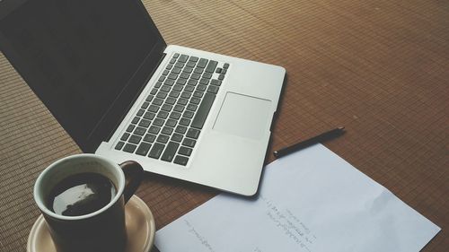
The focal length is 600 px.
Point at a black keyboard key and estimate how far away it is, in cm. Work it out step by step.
Pixel: (203, 110)
Opposite edges: (195, 127), (211, 93)
Size in pixels = √((211 - 195)² + (127 - 93)²) = 38 px
Physical size ≈ 5.8 cm
Distance = focal length × physical size / size in pixels = 600 × 5.8 / 38 = 91.6 cm
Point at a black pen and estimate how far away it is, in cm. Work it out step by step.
Pixel: (310, 142)
Opposite edges: (274, 154), (344, 129)
Size in pixels = √((344 - 274)² + (154 - 129)²) = 74 px
Physical size ≈ 11.3 cm
Distance = focal length × physical size / size in pixels = 600 × 11.3 / 74 = 91.6 cm
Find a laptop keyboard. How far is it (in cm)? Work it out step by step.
Pixel: (174, 110)
Opposite edges: (143, 155), (210, 60)
Size in pixels = √((210 - 143)² + (155 - 60)²) = 116 px
Physical size ≈ 17.8 cm
Distance = focal length × physical size / size in pixels = 600 × 17.8 / 116 = 92.1 cm
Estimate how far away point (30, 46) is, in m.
0.766
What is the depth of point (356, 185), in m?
0.852
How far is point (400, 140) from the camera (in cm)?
91.4
